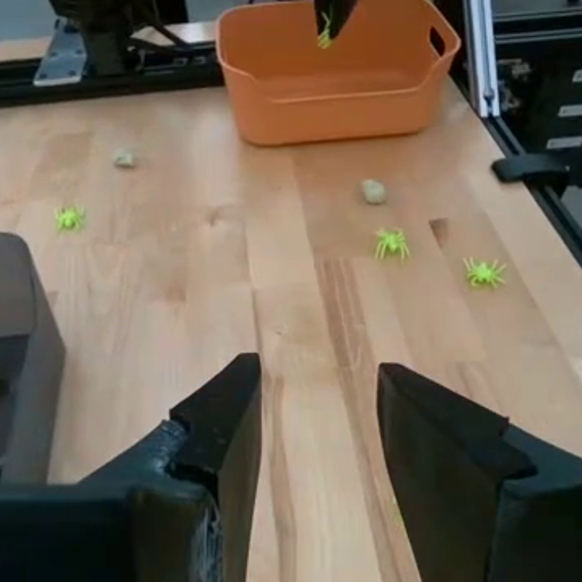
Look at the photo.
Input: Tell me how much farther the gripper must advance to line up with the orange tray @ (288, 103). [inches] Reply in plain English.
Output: 15.1 inches or so.
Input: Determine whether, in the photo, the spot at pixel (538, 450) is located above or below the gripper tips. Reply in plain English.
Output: The spot at pixel (538, 450) appears below the gripper tips in the photo.
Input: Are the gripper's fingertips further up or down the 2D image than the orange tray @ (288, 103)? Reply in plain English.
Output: The gripper's fingertips are further down in the 2D image.
